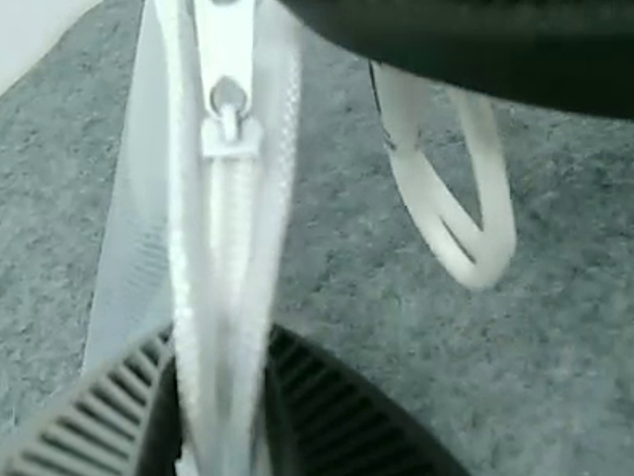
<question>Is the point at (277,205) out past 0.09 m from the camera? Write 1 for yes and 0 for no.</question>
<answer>1</answer>
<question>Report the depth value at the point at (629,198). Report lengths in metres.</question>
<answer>0.257</answer>
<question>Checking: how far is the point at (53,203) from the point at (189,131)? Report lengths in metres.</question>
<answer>0.255</answer>
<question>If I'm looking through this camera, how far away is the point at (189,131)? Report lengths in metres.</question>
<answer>0.112</answer>
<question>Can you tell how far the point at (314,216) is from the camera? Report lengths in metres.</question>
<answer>0.290</answer>
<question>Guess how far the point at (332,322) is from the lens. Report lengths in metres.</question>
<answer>0.265</answer>
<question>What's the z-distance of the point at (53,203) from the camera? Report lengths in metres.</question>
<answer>0.344</answer>
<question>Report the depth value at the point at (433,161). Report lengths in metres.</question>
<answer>0.291</answer>
